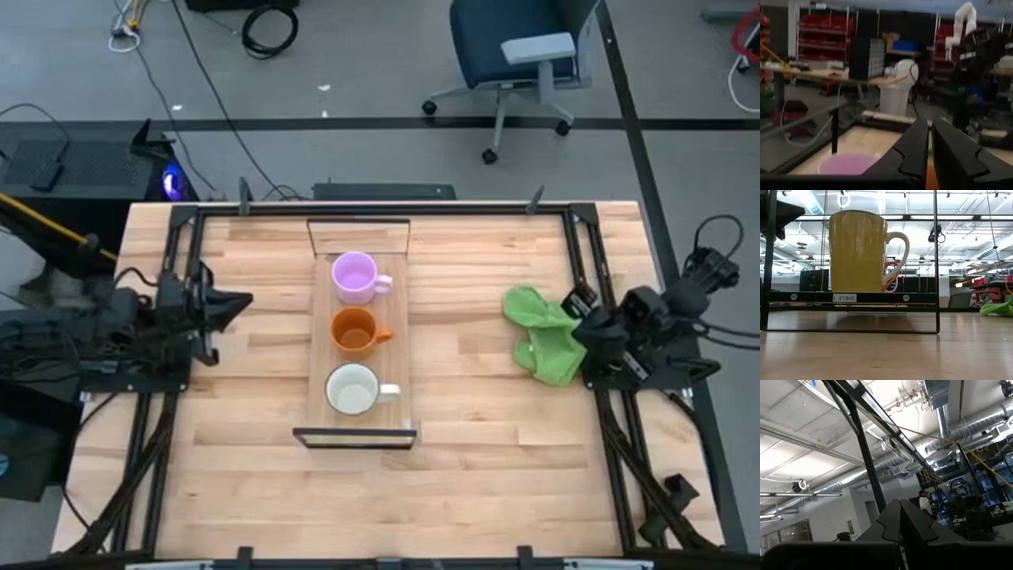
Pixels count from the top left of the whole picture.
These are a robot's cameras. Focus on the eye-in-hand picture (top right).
(1) How much should the end effector move right or left, up or down, and forward or back to get to the purple mug near (848, 164)?
Solution: 4.0 in left, 6.2 in down, 7.2 in forward
